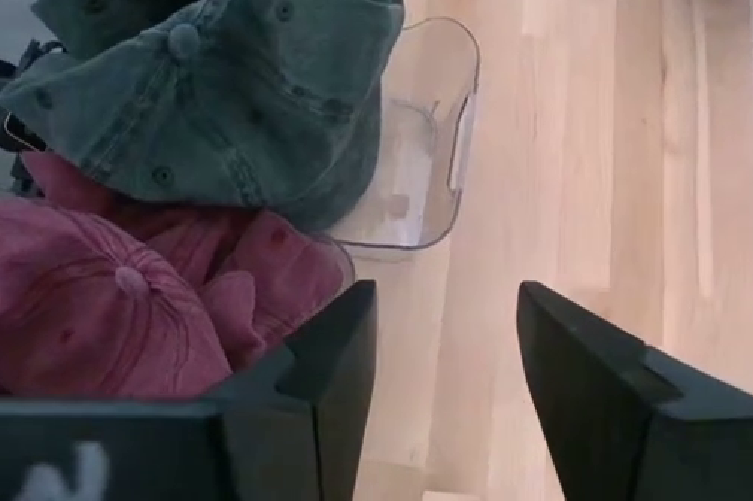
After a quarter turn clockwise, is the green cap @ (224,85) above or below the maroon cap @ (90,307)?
Below.

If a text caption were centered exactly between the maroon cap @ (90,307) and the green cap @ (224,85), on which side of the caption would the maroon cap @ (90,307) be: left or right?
Left.

